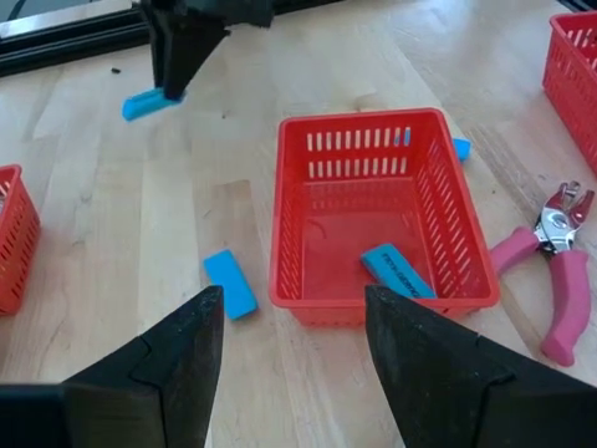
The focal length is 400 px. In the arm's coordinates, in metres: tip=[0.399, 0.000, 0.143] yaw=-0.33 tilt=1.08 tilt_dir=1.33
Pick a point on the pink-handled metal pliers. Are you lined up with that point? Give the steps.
Pink-handled metal pliers: at (565, 210)
Where the gripper would land if it went straight down: (316, 439)
Gap right in the image ≈ 0.179 m
Gap up in the image ≈ 0.129 m
Image right, in the arm's axes = (cos(yaw), sin(yaw)) = (cos(-0.33), sin(-0.33)) = (0.946, -0.324)
Image up, in the arm's axes = (-sin(yaw), cos(yaw)) = (0.324, 0.946)
Move = gap right × image right + gap up × image up = 0.179 × (0.946, -0.324) + 0.129 × (0.324, 0.946) = (0.211, 0.064) m
New position = tip + move = (0.399, 0.000) + (0.211, 0.064) = (0.610, 0.064) m
Length of the move = √(0.211² + 0.064²) = 0.220 m
Lined up (within 0.02 m)? 0.220 ≥ 0.02, so no
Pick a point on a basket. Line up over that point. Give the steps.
Basket: at (371, 186)
Where the gripper would land if it went straight down: (316, 439)
Gap right in the image ≈ 0.060 m
Gap up in the image ≈ 0.179 m
Image right, in the arm's axes = (cos(yaw), sin(yaw)) = (cos(-0.33), sin(-0.33)) = (0.946, -0.324)
Image up, in the arm's axes = (-sin(yaw), cos(yaw)) = (0.324, 0.946)
Move = gap right × image right + gap up × image up = 0.060 × (0.946, -0.324) + 0.179 × (0.324, 0.946) = (0.115, 0.150) m
New position = tip + move = (0.399, 0.000) + (0.115, 0.150) = (0.514, 0.150) m
Length of the move = √(0.115² + 0.150²) = 0.189 m
Lined up to begin with (within 0.02 m)? 0.189 ≥ 0.02, so no
